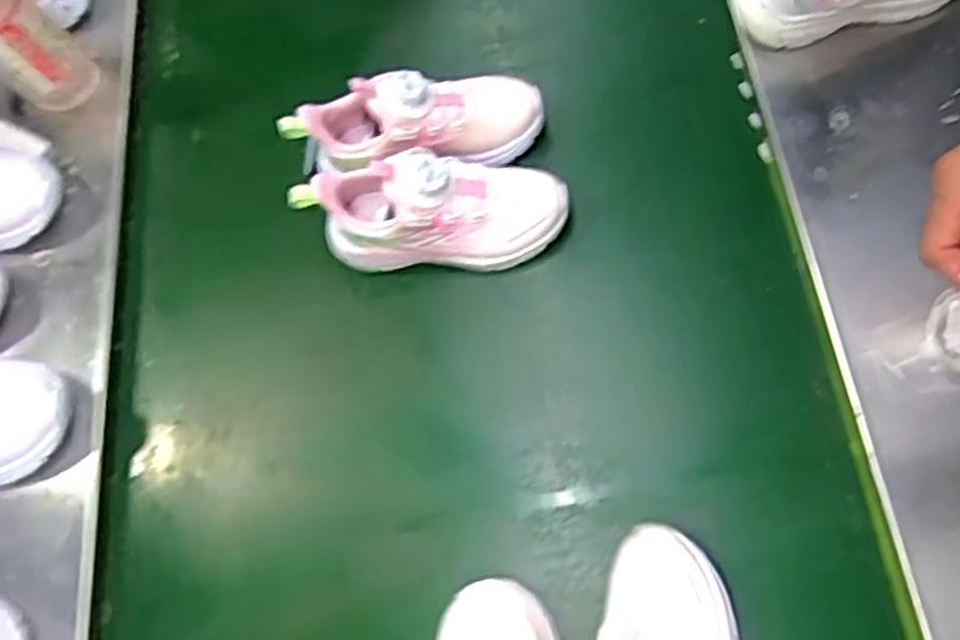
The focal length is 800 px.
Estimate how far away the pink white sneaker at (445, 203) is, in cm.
63.9
